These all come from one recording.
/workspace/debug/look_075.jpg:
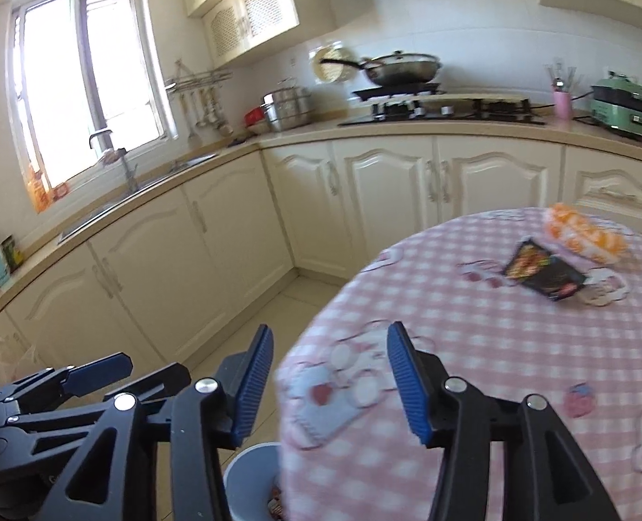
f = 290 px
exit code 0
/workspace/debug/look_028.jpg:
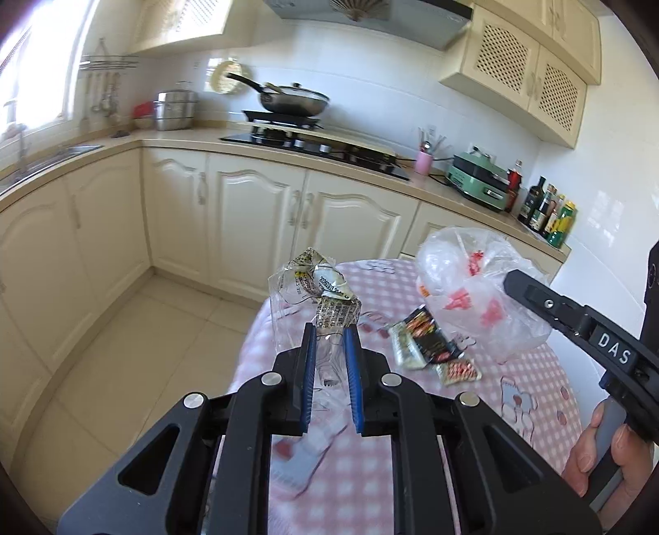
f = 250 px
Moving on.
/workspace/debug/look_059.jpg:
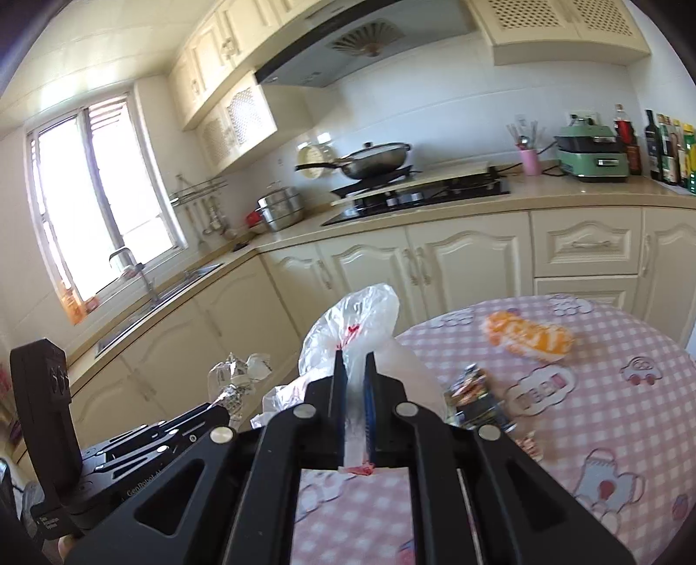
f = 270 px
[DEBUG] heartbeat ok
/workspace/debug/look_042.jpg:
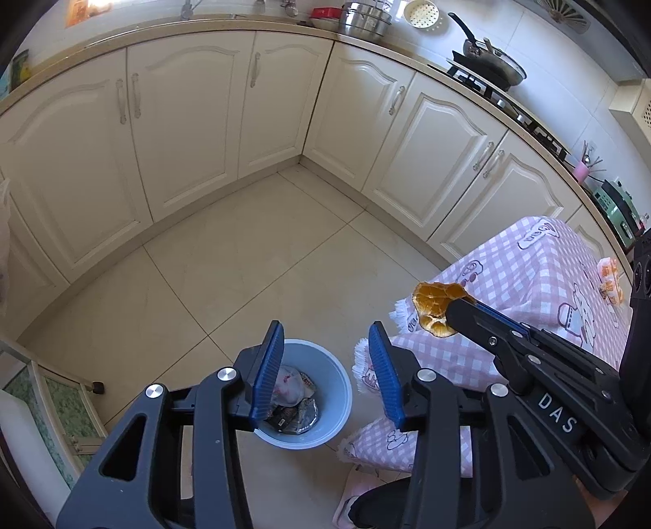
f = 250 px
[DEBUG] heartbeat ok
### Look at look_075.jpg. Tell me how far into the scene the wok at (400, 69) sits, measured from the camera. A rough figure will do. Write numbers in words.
Eighty-nine centimetres

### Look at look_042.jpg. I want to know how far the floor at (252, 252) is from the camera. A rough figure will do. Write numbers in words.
Ninety-six centimetres

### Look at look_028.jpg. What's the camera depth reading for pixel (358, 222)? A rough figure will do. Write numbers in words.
Ninety-two centimetres

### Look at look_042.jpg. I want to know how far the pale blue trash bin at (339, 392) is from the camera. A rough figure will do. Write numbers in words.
Fifty-three centimetres

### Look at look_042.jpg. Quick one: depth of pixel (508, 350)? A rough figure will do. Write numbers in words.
Eight centimetres

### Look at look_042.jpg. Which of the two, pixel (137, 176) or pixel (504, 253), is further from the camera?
Pixel (137, 176)

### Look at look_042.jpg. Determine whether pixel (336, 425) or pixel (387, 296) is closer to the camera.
Pixel (336, 425)

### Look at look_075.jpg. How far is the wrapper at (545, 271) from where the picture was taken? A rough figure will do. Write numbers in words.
Twenty-three centimetres

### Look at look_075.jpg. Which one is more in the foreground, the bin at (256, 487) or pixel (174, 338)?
The bin at (256, 487)

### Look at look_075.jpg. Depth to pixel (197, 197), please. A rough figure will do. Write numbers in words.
One hundred seven centimetres

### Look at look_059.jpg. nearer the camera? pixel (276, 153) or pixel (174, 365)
Pixel (174, 365)

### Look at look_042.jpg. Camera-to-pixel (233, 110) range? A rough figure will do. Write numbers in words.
Seventy-five centimetres

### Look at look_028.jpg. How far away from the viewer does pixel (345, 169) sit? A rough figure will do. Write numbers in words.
Eighty-two centimetres

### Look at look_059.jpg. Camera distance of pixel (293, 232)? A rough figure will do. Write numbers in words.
One hundred twenty-nine centimetres

